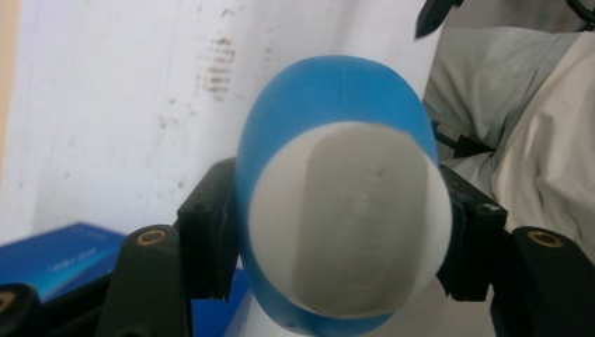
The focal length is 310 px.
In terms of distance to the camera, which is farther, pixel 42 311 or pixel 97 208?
pixel 97 208

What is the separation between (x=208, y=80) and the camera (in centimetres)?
36.4

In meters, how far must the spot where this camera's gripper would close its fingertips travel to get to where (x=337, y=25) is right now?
0.288

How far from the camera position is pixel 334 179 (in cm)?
6.7

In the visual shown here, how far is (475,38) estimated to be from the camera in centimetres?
45.7

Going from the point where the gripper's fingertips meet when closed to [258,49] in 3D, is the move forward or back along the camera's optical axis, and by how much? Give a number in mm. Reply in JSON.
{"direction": "forward", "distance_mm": 241}

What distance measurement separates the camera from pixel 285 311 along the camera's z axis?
0.084m

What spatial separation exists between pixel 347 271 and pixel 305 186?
0.073ft

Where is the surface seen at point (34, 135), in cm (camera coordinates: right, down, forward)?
(-34.3, -4.4, 39.3)

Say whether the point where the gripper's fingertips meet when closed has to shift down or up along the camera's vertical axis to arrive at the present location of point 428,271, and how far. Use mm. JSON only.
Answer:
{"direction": "down", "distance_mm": 17}

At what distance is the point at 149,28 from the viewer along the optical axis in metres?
0.365

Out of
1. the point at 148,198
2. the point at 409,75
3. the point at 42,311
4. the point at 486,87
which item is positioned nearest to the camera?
the point at 42,311

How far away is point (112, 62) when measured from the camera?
0.373m

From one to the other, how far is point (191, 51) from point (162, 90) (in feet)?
0.196

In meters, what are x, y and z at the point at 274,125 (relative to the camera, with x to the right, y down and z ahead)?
(-0.006, -0.011, 0.080)

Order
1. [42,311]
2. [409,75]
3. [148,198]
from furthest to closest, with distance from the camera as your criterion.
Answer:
[148,198]
[409,75]
[42,311]

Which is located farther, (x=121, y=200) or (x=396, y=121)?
(x=121, y=200)

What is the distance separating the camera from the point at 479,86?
17.76 inches

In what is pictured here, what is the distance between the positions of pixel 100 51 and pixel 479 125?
55.1 centimetres

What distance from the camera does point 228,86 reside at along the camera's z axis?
0.362m

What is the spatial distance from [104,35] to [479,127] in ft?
1.804

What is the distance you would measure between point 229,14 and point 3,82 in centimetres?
30.8

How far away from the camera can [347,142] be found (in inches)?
2.61

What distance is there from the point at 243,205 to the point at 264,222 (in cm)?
1.4

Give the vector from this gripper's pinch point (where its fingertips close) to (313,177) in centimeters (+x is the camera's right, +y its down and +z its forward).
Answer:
(-0.6, -0.6, -4.6)

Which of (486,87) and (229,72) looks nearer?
(229,72)

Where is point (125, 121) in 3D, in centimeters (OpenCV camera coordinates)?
(-21.6, -6.0, 37.9)
